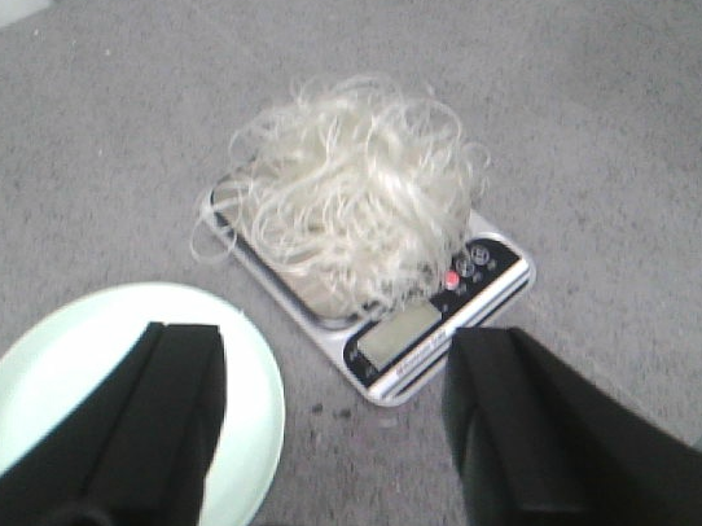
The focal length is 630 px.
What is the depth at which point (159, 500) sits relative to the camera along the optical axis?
0.241 ft

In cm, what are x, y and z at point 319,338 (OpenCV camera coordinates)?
(-2.0, 4.7, 40.0)

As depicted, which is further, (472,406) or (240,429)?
(240,429)

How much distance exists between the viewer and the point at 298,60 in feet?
1.848

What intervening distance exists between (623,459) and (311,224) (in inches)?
12.58

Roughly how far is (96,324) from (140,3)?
352 millimetres

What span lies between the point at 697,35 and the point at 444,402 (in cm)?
59.8

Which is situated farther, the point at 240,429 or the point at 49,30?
the point at 49,30

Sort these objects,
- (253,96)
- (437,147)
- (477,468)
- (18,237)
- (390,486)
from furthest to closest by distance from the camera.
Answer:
(253,96) → (18,237) → (437,147) → (390,486) → (477,468)

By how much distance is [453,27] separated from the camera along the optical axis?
585mm

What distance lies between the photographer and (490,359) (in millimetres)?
104

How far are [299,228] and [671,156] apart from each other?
1.025ft

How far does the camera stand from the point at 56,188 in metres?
0.488

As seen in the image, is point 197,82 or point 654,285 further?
point 197,82

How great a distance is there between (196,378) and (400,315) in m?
0.319

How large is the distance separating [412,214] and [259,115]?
0.736 ft

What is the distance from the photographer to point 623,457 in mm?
75

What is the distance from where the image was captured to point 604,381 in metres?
0.409

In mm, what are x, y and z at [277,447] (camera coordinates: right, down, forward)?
(-42, 104, 368)

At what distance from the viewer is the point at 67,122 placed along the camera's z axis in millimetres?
524

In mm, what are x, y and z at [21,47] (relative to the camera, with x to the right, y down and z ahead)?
(-304, -199, 574)

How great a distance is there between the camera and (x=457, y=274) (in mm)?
424

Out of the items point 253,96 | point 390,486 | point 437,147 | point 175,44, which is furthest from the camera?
point 175,44
